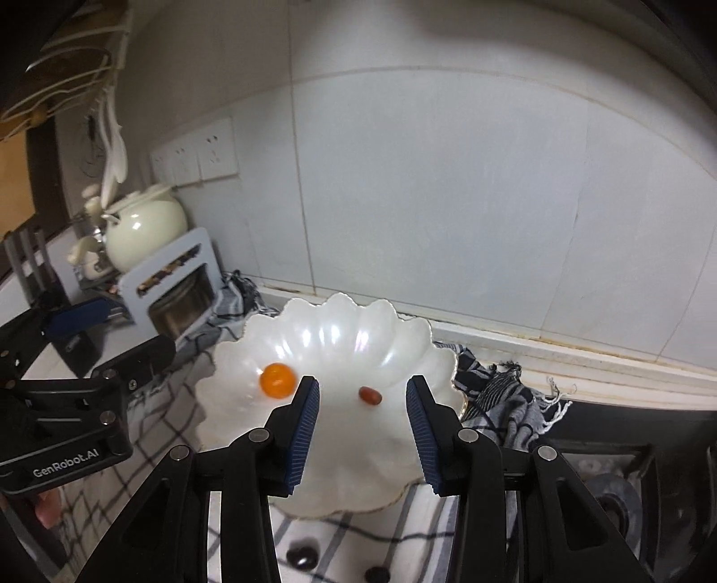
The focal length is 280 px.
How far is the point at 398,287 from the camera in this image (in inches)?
14.49

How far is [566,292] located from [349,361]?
0.978ft

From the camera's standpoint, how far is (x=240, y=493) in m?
0.05

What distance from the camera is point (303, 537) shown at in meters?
0.19

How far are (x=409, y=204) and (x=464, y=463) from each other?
28.1 centimetres

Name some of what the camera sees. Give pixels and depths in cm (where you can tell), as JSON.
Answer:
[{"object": "small red-brown date", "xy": [370, 395], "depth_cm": 30.6}, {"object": "stove burner", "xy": [619, 493]}, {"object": "plate", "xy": [341, 332], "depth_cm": 37.5}, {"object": "orange fruit", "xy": [278, 380], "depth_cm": 30.3}]

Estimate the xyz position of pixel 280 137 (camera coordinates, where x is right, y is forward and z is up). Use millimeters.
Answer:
(-105, 292, 217)

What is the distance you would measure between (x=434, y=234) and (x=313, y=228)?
161mm

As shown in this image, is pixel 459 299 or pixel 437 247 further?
pixel 459 299

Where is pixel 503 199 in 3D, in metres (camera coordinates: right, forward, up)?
(0.149, 0.250, 0.115)

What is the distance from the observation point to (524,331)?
0.33 metres

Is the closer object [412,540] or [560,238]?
[412,540]

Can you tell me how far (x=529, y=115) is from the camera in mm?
185

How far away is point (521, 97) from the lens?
0.578 feet

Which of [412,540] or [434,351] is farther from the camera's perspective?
[434,351]

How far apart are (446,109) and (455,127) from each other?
2.2 cm

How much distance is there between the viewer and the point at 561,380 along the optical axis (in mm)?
316

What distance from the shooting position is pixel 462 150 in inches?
9.34
